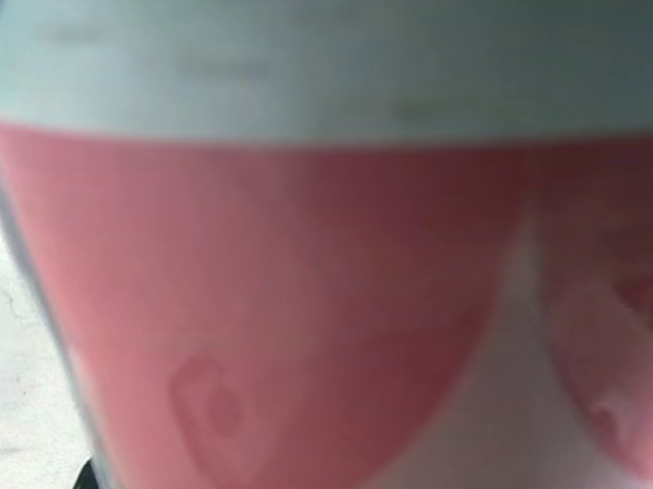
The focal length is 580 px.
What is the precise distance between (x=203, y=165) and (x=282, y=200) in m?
0.017

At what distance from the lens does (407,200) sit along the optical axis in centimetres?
9.5

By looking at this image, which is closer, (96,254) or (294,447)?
(294,447)

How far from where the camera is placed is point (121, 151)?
0.113m

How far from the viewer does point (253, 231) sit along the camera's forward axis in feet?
0.323

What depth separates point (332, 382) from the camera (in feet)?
0.286

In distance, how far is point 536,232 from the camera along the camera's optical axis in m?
0.095

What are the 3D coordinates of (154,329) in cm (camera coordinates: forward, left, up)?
(10.3, 3.1, -1.5)

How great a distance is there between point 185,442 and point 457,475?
0.044 meters

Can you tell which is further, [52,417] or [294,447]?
[52,417]

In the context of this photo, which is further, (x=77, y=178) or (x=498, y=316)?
(x=77, y=178)

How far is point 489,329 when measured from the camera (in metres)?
0.088

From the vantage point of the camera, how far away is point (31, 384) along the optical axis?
12.6 centimetres

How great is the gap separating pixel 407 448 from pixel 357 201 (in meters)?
0.040

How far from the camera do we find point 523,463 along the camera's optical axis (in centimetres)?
8.1

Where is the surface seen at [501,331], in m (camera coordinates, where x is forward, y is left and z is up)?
(0.088, -0.027, -0.013)

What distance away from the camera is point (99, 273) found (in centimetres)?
11.3

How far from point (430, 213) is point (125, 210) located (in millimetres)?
58

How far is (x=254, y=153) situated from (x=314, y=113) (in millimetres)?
12

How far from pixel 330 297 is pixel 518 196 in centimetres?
3.5

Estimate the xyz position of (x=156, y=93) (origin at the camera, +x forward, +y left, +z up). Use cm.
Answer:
(11.3, 3.3, 2.9)
